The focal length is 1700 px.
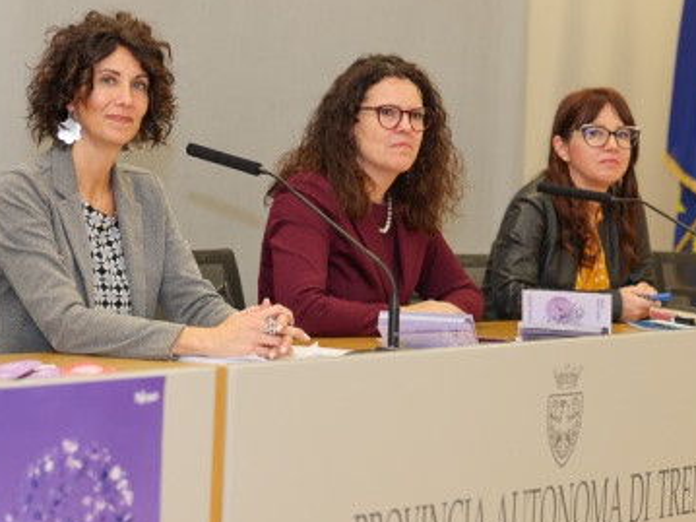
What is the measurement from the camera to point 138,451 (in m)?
2.33

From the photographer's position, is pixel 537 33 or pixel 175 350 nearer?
pixel 175 350

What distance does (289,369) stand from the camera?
2.49 metres

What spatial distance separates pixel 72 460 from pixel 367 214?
1.73 m

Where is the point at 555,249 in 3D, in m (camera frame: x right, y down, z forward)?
(0.52, -0.03, 4.31)

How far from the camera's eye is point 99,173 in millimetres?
3446

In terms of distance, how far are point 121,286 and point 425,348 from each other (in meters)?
0.83

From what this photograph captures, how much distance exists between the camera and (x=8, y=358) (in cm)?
290

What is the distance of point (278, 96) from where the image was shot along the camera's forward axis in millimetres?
5116

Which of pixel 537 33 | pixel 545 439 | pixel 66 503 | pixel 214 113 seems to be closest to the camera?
pixel 66 503

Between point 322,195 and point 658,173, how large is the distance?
3113mm

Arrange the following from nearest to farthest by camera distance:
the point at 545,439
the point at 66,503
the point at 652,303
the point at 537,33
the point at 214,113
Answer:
the point at 66,503 → the point at 545,439 → the point at 652,303 → the point at 214,113 → the point at 537,33

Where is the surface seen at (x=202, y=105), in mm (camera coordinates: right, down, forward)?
(-423, -452, 4947)

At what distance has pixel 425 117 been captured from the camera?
13.2ft

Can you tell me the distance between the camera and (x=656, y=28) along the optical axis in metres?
6.64

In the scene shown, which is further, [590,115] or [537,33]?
[537,33]

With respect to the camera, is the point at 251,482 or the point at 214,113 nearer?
the point at 251,482

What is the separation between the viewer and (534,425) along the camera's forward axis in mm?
2859

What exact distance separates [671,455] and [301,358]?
0.83 metres

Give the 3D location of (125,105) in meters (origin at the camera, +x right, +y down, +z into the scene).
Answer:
(-0.45, -0.31, 3.41)

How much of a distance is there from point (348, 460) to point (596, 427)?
592 mm

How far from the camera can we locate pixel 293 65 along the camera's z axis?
5149 mm

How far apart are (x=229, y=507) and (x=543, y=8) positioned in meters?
4.16
